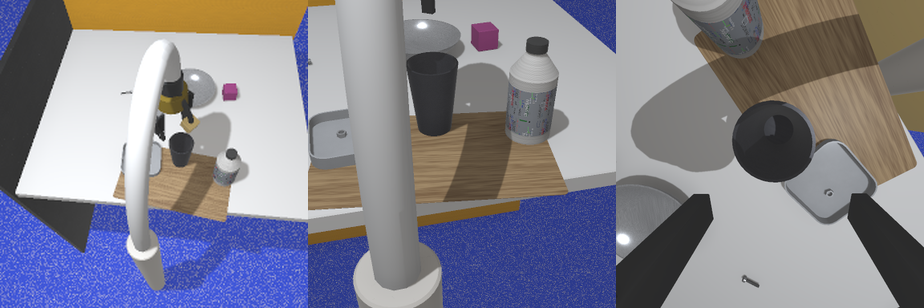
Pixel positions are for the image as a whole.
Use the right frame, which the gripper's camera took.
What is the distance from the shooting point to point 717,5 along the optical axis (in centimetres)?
11.3

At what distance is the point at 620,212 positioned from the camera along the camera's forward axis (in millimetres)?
297

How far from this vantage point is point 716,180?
0.901 feet

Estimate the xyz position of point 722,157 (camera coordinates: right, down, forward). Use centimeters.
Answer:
(-7.9, 0.6, 26.1)

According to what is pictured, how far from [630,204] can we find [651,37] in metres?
0.28

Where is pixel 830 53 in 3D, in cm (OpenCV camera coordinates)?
(8.6, -14.1, 19.9)

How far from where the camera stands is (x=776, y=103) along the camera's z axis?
0.401 feet

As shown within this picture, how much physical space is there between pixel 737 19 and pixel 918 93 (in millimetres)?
800

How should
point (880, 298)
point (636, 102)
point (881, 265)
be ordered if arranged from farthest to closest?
1. point (880, 298)
2. point (636, 102)
3. point (881, 265)

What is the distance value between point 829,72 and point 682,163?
0.919 feet

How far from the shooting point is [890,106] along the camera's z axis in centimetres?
20.8

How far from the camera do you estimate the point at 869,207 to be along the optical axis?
0.07 meters

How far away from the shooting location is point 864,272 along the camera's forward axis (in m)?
0.30

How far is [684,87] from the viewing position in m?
0.23

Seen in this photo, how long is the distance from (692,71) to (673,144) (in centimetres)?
12.0

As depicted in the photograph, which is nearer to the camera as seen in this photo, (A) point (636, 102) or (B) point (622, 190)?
(A) point (636, 102)

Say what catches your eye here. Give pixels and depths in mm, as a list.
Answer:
- nut (827,192): 248 mm
- cup (773,141): 239 mm
- bolt (749,281): 331 mm
- tray (833,177): 246 mm
- bowl (631,215): 306 mm

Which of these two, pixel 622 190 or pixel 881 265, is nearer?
pixel 881 265
